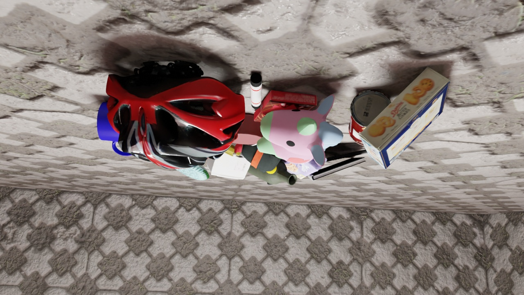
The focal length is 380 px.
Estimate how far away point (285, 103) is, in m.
0.721
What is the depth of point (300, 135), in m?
0.642
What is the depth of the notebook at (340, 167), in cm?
108.5
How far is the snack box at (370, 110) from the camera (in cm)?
69.0
